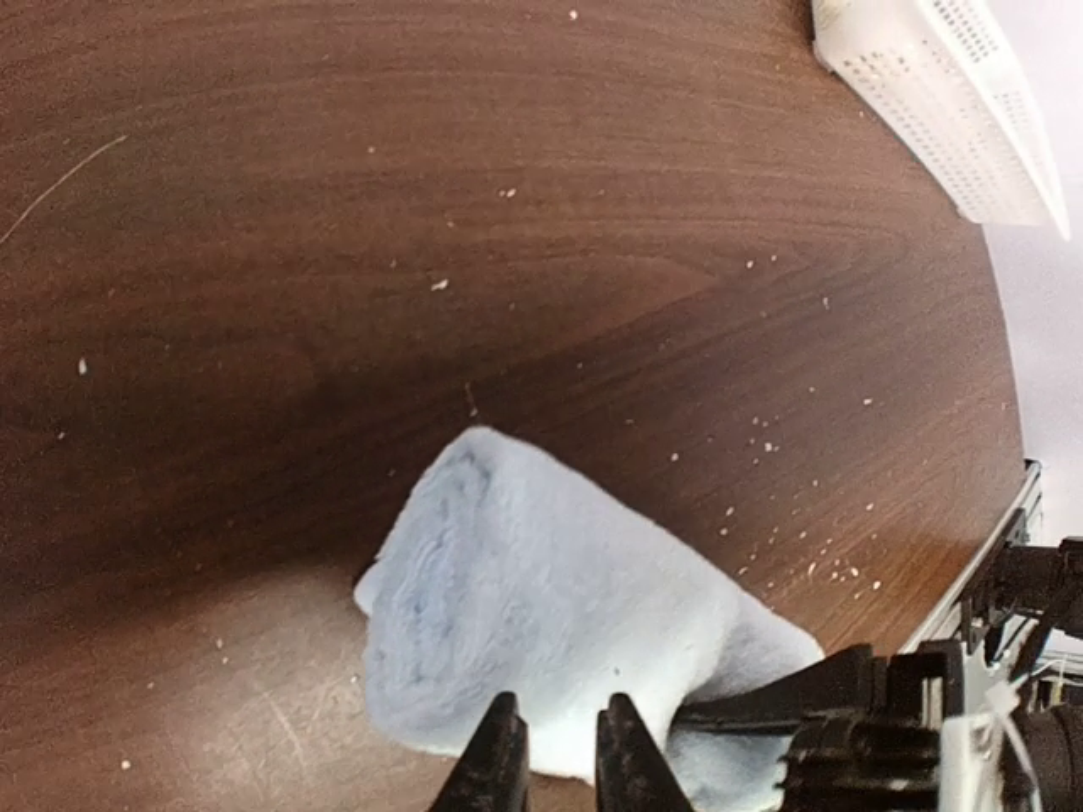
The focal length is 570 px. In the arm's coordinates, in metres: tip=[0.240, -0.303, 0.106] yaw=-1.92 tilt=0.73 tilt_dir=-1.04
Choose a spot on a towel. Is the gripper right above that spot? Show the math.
Towel: pixel (516, 579)
Going straight down, the gripper lands at: (497, 674)
Gap right in the image ≈ 0.006 m
Gap up in the image ≈ 0.021 m
Image right, in the arm's axes = (cos(yaw), sin(yaw)) = (cos(-1.92), sin(-1.92)) = (-0.342, -0.940)
Image up, in the arm's axes = (-sin(yaw), cos(yaw)) = (0.940, -0.342)
Move = gap right × image right + gap up × image up = 0.006 × (-0.342, -0.940) + 0.021 × (0.940, -0.342) = (0.018, -0.013) m
New position = tip + move = (0.240, -0.303) + (0.018, -0.013) = (0.258, -0.316) m
Length of the move = √(0.018² + (-0.013)²) = 0.022 m
Lined up (within 0.02 m)? 0.022 ≥ 0.02, so no
